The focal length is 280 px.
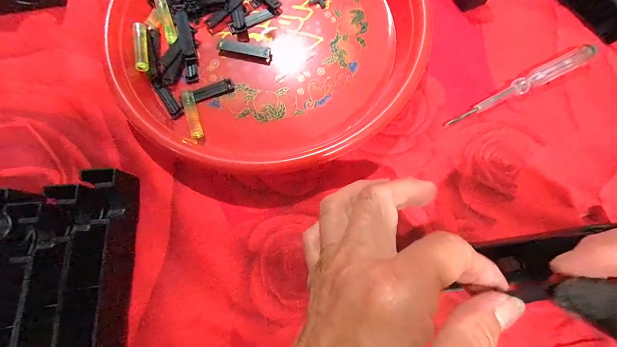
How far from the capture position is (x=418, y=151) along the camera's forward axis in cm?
21.4

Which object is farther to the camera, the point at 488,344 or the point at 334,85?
the point at 334,85

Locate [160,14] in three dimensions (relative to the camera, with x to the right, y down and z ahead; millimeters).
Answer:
(-128, -138, 239)

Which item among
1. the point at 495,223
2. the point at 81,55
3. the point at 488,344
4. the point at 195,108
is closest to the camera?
the point at 488,344

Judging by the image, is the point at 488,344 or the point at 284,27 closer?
the point at 488,344

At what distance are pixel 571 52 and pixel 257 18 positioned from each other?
261mm

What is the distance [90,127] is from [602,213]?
39.5 centimetres

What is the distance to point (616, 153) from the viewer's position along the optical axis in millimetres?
211

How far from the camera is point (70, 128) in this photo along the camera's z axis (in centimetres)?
22.5

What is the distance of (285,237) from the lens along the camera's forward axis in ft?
0.666

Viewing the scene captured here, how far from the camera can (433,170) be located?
0.688 feet

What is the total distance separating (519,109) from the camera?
22.3cm

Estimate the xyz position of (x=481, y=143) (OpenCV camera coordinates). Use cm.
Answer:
(13.5, -2.3, 21.5)

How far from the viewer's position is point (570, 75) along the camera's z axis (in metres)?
0.224

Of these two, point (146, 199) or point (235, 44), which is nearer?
point (146, 199)

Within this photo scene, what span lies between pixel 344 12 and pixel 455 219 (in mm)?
198

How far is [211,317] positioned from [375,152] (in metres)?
0.168

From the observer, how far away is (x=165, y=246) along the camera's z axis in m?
0.203

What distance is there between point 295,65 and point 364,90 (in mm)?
62

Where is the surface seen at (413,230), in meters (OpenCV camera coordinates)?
(0.076, 0.041, 0.200)

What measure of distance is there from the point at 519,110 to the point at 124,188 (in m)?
0.315

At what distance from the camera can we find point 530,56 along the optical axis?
234mm

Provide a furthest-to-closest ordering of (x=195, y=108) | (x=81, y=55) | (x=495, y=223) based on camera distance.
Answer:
(x=81, y=55), (x=195, y=108), (x=495, y=223)
